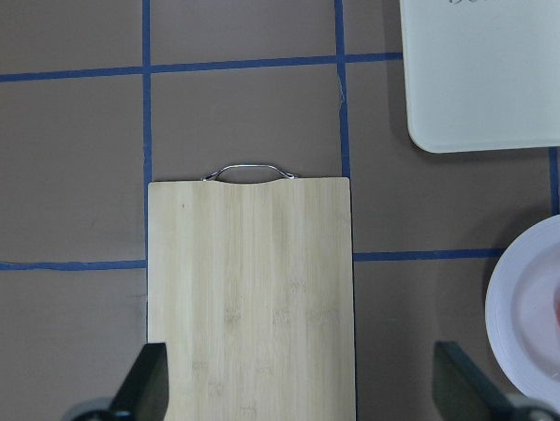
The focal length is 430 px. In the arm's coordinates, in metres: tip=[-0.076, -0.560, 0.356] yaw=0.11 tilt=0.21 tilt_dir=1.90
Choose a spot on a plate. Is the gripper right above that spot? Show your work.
Plate: pixel (523, 290)
Spot straight below the gripper: (290, 273)
Offset right in the image: about 0.264 m
Offset up in the image: about -0.023 m
Image right, in the arm's axes = (cos(yaw), sin(yaw)) = (cos(0.11), sin(0.11)) = (0.994, 0.110)
Image up, in the arm's axes = (-sin(yaw), cos(yaw)) = (-0.110, 0.994)
Move = offset right * image right + offset up * image up = 0.264 * (0.994, 0.110) + (-0.023) * (-0.110, 0.994) = (0.265, 0.006) m
New position = tip + move = (-0.076, -0.560) + (0.265, 0.006) = (0.189, -0.554) m
Length of the move = sqrt(0.265^2 + 0.006^2) = 0.265 m
Lined up (within 0.02 m)? 0.265 >= 0.02, so no
